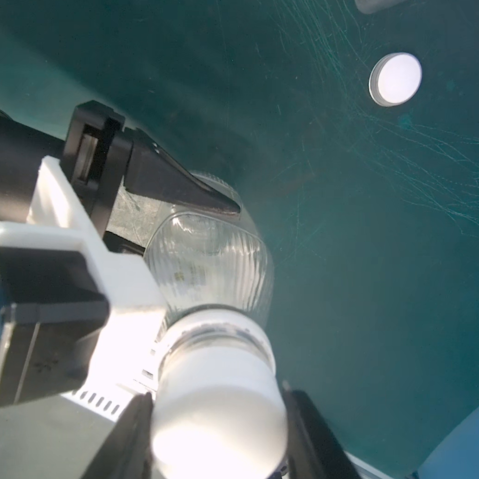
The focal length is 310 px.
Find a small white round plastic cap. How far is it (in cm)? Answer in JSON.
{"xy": [394, 82], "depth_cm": 27.5}
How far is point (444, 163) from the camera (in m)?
0.309
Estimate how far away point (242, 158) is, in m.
0.303
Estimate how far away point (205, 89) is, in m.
0.283
